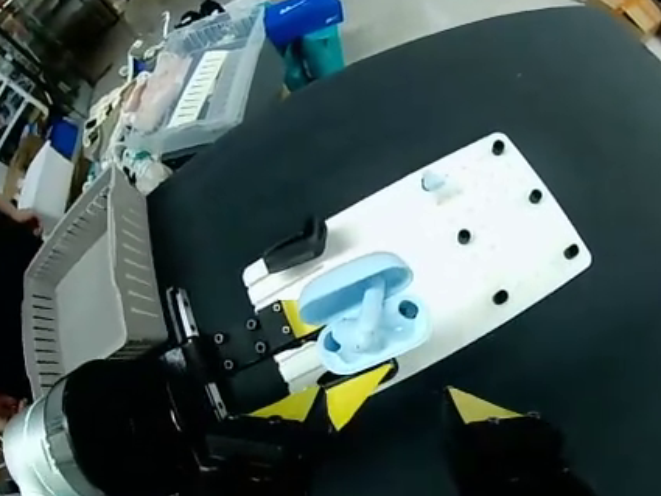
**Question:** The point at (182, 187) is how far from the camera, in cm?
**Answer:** 40.2

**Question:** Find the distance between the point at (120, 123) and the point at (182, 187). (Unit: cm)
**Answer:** 69.7

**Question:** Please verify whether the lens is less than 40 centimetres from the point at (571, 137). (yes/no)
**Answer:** Yes.

